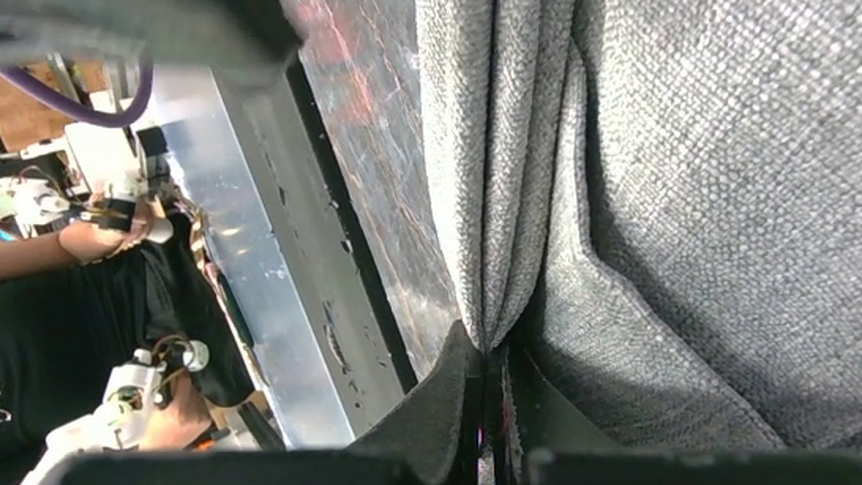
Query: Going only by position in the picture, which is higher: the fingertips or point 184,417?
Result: the fingertips
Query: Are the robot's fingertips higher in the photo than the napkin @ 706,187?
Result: no
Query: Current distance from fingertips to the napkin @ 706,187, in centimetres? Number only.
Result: 7.7
